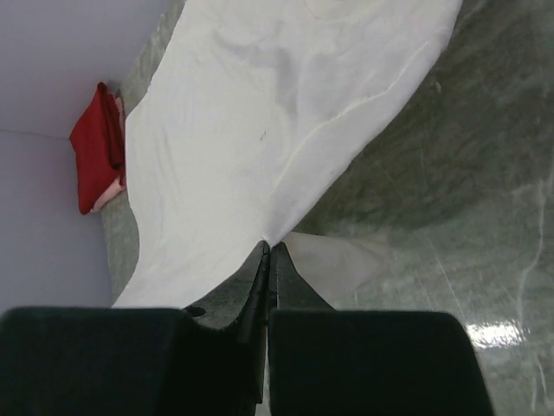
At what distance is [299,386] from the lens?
0.097 feet

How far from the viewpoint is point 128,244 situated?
76.0 centimetres

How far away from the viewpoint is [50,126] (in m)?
0.871

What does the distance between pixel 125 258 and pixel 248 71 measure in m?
0.546

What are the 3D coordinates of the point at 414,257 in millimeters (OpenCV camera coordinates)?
(116, 46, 302)

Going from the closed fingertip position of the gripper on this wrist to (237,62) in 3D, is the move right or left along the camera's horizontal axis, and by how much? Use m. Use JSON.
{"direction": "left", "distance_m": 0.056}

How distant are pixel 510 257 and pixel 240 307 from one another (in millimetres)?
248

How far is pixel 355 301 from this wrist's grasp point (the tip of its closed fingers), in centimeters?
22.6

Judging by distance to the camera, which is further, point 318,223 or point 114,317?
point 318,223

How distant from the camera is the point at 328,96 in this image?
1.068 ft

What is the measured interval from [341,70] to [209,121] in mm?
245

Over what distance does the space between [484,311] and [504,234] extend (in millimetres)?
63

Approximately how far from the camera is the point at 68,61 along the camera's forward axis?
2.270 ft

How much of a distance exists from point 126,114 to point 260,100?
47.2 centimetres

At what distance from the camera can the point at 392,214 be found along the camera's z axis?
0.315m

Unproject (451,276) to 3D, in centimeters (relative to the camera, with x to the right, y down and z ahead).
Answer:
(13.9, 5.8, 28.0)

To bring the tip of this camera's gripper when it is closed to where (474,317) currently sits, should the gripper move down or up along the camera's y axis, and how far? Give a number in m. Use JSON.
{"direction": "down", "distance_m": 0.070}

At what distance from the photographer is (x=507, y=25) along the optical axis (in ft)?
0.816

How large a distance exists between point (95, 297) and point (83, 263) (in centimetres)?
9.1

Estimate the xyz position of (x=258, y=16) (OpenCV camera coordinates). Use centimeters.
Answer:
(-3.2, -23.5, 41.8)

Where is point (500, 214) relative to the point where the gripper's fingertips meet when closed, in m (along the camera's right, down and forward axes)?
(0.169, -0.012, 0.105)

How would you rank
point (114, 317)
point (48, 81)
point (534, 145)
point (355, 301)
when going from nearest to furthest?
point (114, 317) → point (534, 145) → point (355, 301) → point (48, 81)

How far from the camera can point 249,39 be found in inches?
16.95

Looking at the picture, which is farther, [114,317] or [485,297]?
[485,297]

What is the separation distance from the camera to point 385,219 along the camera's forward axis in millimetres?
321

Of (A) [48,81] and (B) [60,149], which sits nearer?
(A) [48,81]

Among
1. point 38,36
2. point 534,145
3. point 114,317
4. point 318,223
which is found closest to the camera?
point 114,317
